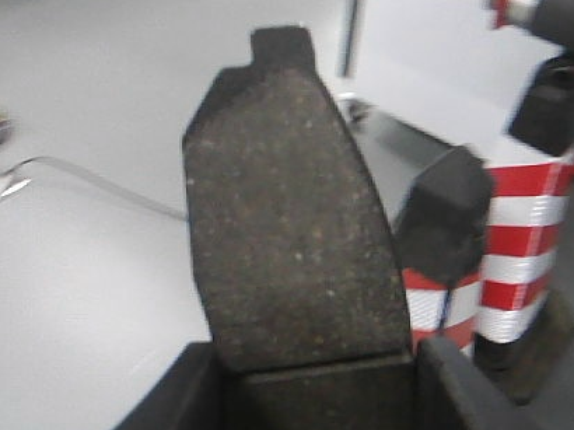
Query: Depth estimate for point 132,139, please.
Result: 2.0 m
Query: Depth estimate for point 559,76, please.
Result: 1.1 m
Query: Depth estimate for point 39,174, please.
Result: 1.8 m
Query: Depth estimate for point 51,193, please.
Result: 1.8 m
Query: Depth estimate for point 88,289, please.
Result: 1.5 m
